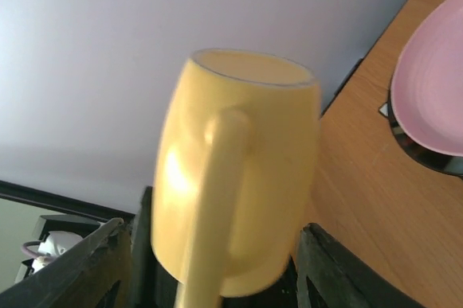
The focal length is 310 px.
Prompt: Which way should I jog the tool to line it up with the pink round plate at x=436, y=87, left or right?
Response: right

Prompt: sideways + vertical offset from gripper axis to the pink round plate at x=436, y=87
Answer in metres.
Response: right 0.259 metres, then down 0.055 metres

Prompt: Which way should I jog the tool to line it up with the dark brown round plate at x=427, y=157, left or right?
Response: right

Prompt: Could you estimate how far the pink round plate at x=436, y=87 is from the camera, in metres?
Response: about 0.364 metres

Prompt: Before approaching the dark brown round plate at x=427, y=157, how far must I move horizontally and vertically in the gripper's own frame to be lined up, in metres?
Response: right 0.229 metres, then down 0.113 metres

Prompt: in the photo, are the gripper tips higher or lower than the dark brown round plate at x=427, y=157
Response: lower

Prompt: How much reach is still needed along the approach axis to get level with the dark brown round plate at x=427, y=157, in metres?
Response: about 0.214 metres

